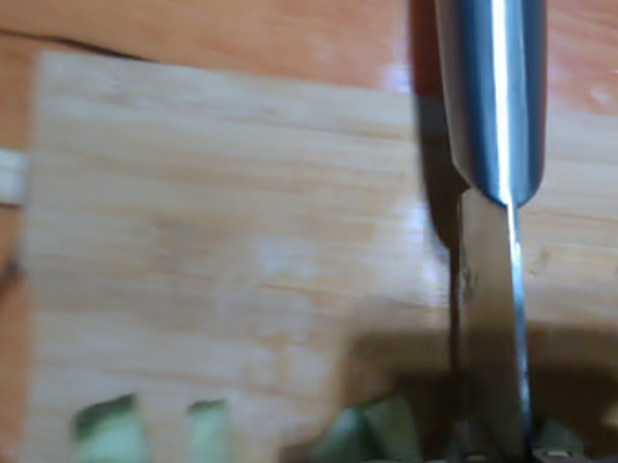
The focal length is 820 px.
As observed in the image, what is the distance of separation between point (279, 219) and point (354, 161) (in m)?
0.03

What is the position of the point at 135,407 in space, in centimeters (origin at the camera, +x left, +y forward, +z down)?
(6.2, 29.9, 6.3)

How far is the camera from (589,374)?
277 millimetres

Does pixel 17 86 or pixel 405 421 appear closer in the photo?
pixel 405 421

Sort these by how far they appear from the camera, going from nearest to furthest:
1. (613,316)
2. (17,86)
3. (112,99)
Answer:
(613,316)
(112,99)
(17,86)

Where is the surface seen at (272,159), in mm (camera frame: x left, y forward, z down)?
(13, 291, -25)

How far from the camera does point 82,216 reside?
30.1 cm

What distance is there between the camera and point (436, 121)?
0.930ft

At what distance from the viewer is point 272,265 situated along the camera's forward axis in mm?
292

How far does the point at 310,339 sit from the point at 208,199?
0.06 m

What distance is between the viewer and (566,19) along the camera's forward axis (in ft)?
0.96

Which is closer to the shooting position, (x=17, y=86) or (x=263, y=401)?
(x=263, y=401)

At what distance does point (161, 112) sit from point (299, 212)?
0.06 meters

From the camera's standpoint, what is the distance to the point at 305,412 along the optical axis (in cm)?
29.1

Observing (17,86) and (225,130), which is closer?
(225,130)

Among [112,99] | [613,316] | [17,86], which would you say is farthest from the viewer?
[17,86]

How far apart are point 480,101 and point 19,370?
22.4 centimetres

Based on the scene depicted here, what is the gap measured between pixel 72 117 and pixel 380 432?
157mm

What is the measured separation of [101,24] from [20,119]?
4.7 centimetres

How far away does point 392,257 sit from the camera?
0.29 meters

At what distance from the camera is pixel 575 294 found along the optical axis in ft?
0.91

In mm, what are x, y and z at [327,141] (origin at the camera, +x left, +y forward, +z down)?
(-6, 289, -32)

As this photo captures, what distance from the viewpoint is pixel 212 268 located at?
29.5cm
